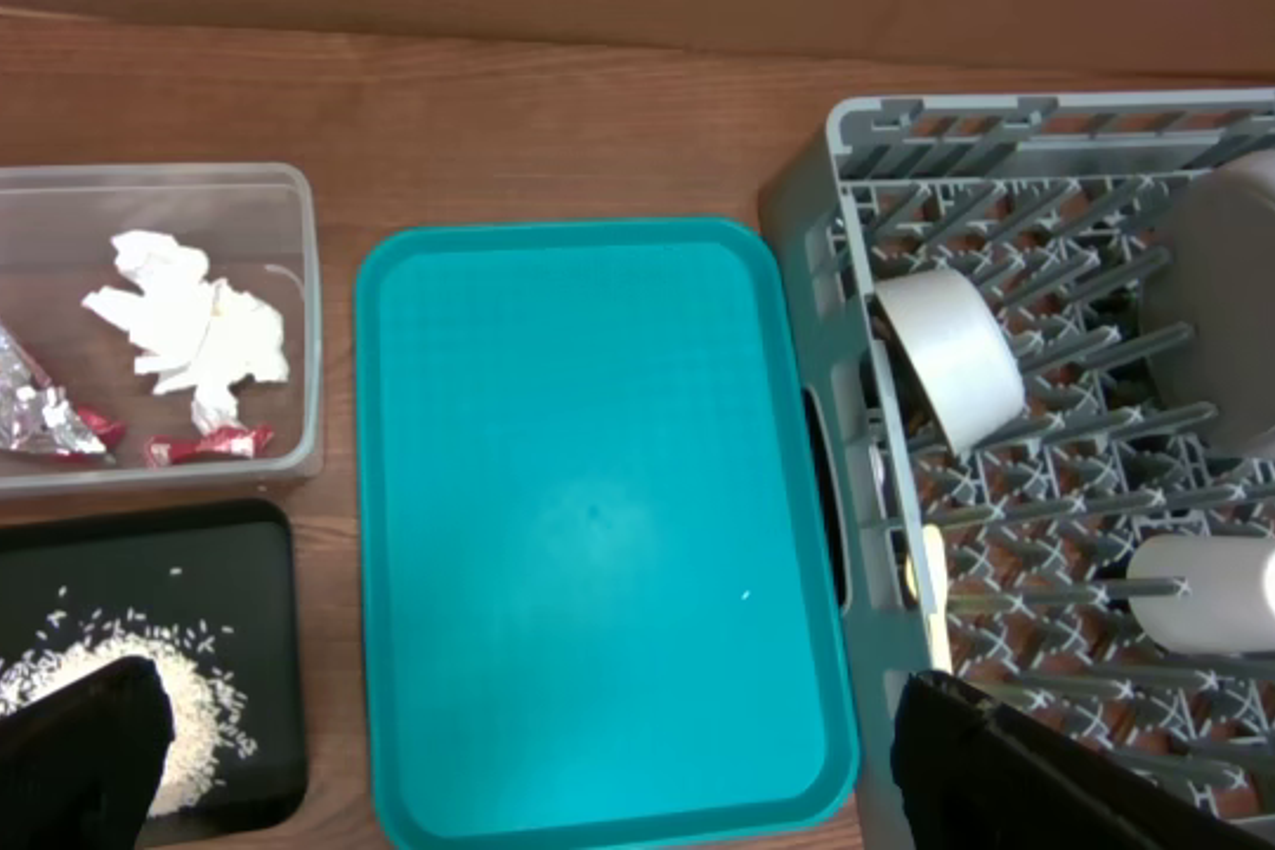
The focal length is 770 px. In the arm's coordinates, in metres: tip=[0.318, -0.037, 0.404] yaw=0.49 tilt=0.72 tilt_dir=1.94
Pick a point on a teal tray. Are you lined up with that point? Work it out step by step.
Teal tray: at (612, 697)
Going straight down, the gripper lands at: (463, 640)
Error right in the picture ≈ 0.095 m
Error up in the picture ≈ -0.034 m
Picture right, in the arm's axes = (cos(yaw), sin(yaw)) = (cos(0.49), sin(0.49)) = (0.882, 0.471)
Picture up, in the arm's axes = (-sin(yaw), cos(yaw)) = (-0.471, 0.882)
Move = error right × picture right + error up × picture up = 0.095 × (0.882, 0.471) + (-0.034) × (-0.471, 0.882) = (0.100, 0.015) m
Goal = tip + move = (0.318, -0.037) + (0.100, 0.015) = (0.418, -0.022) m
Length of the move = √(0.100² + 0.015²) = 0.101 m
Lined up (within 0.02 m)? 0.101 ≥ 0.02, so no
